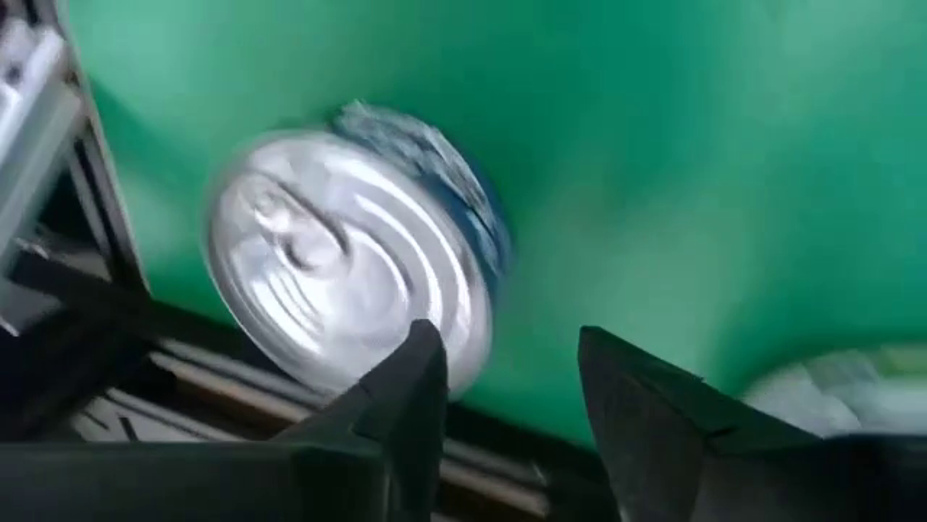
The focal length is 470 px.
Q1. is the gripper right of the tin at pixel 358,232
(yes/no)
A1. Yes.

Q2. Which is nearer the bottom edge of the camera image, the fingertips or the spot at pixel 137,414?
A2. The spot at pixel 137,414.

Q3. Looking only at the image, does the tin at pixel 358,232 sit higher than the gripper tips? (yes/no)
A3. Yes.

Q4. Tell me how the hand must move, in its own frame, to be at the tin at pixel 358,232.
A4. 36 mm to the left, then 23 mm up, then 13 mm forward.

